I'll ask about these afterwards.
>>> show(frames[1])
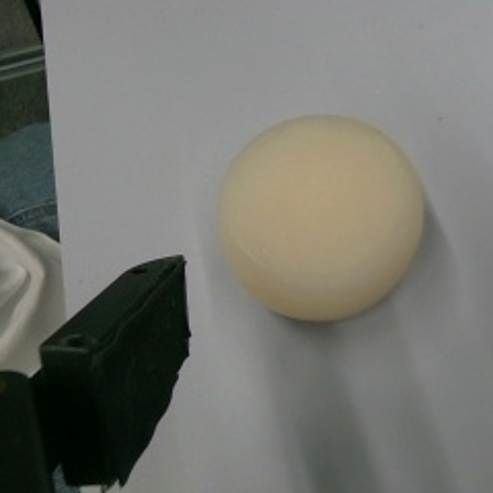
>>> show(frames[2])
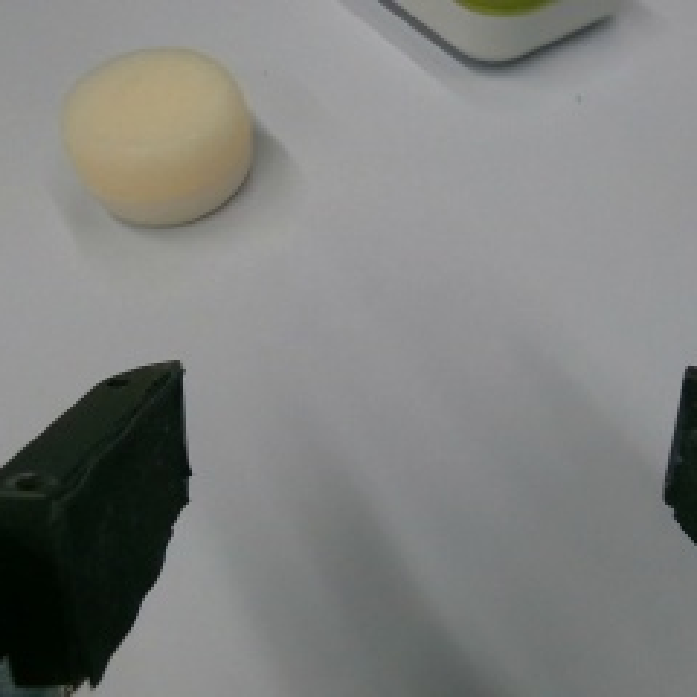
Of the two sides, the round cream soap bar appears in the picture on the left.
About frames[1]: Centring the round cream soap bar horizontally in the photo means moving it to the left.
